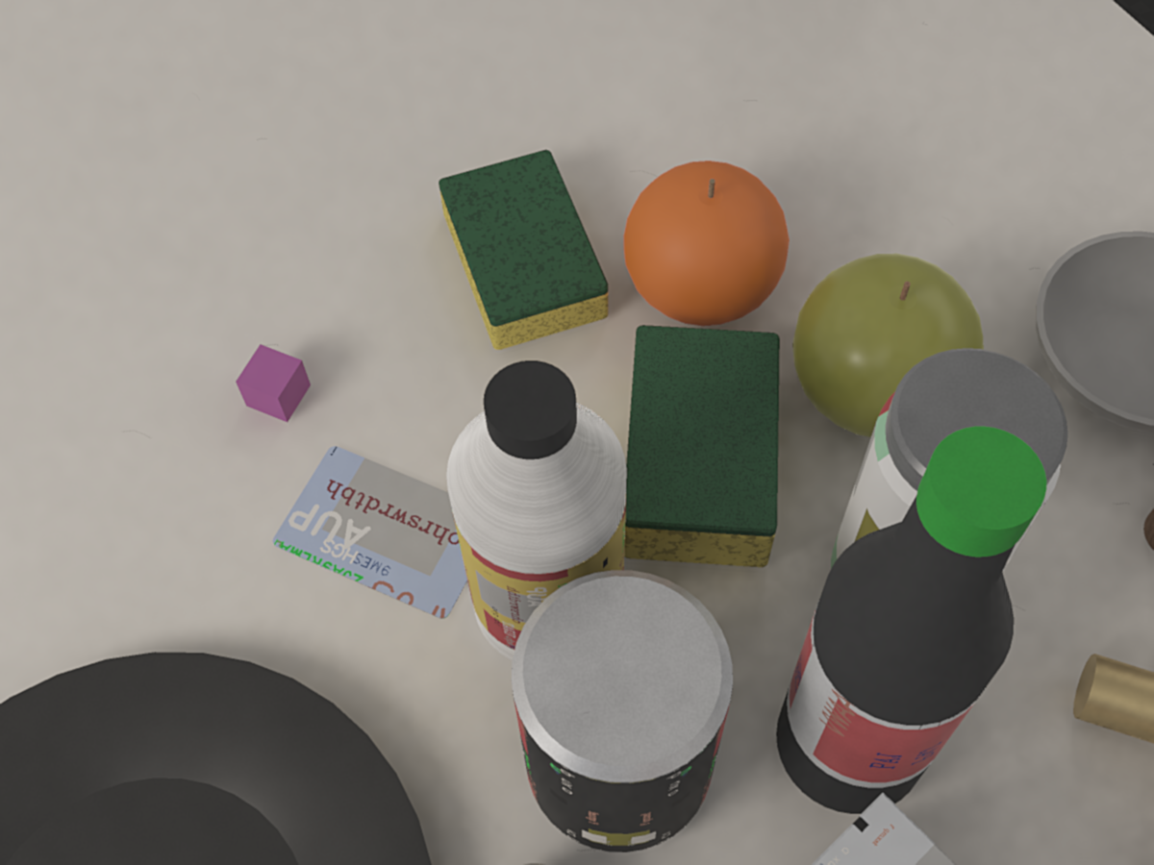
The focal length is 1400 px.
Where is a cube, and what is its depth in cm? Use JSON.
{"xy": [273, 383], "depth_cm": 62.5}
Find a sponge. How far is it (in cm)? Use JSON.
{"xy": [523, 249], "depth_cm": 65.2}
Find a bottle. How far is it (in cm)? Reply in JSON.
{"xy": [534, 497], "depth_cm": 46.8}
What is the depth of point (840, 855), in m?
0.472
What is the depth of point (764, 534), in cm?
57.1
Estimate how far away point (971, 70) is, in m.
0.736
